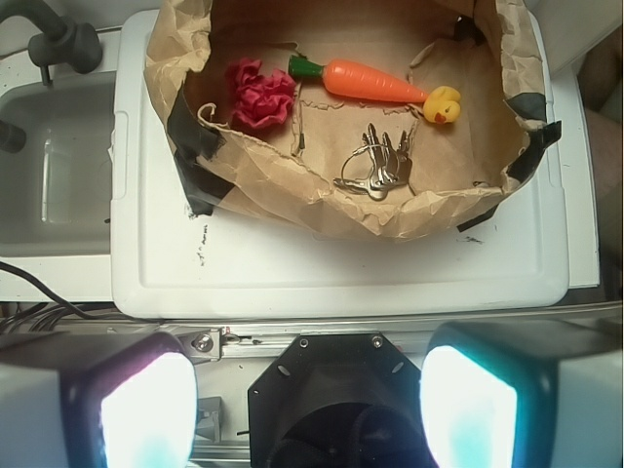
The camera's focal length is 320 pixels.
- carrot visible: Yep
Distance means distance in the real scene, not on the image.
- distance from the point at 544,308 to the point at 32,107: 53.8 centimetres
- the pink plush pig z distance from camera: Can't see any pink plush pig
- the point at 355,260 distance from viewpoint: 28.0 centimetres
